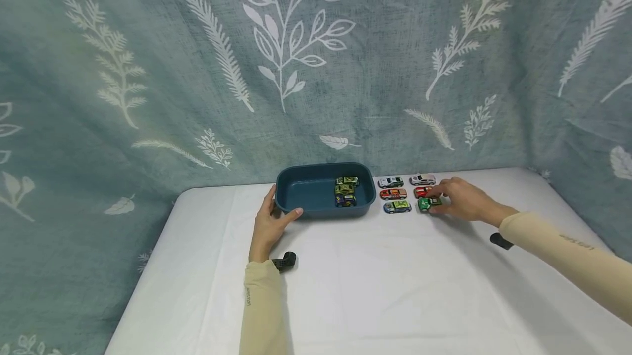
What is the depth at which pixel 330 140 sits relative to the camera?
23.04 inches

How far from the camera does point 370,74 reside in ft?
1.509

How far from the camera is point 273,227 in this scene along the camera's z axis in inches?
20.93

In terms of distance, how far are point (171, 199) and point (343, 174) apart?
19.82 inches

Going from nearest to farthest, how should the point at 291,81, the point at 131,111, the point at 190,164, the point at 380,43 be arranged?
the point at 380,43
the point at 291,81
the point at 131,111
the point at 190,164

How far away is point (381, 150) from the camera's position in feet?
2.075

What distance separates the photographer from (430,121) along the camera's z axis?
53.9 cm

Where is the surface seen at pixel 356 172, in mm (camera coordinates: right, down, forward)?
(110, -14, 680)

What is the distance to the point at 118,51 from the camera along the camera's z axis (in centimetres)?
40.6

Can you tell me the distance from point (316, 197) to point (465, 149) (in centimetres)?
39.8

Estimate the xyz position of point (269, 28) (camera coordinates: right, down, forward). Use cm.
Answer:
(-7.3, -26.2, 38.6)

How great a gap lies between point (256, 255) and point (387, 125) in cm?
42.4

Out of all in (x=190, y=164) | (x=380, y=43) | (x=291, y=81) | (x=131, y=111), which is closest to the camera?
(x=380, y=43)

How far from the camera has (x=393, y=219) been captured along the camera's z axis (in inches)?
23.94

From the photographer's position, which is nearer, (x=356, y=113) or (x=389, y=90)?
(x=389, y=90)

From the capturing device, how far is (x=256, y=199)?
0.683 m

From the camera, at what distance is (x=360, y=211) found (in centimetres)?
62.2

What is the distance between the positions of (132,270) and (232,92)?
0.516m

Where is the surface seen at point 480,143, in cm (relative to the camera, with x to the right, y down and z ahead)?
(40.7, -9.3, 62.2)

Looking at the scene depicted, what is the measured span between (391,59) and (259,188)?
0.485 meters

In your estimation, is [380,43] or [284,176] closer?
[380,43]

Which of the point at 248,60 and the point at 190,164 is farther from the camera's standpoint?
the point at 190,164

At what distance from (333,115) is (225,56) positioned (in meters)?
0.240
